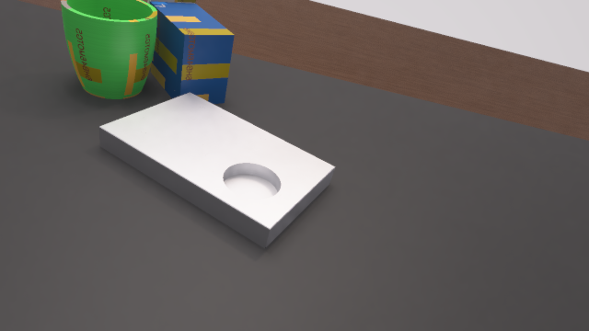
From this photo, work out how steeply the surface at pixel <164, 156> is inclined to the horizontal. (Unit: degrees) ~0°
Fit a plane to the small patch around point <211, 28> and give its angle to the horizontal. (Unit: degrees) ~0°
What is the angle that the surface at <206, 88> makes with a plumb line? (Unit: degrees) ~0°
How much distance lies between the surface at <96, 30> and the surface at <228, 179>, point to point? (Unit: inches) ~7 inches
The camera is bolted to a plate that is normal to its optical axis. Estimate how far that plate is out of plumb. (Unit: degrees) ~34°
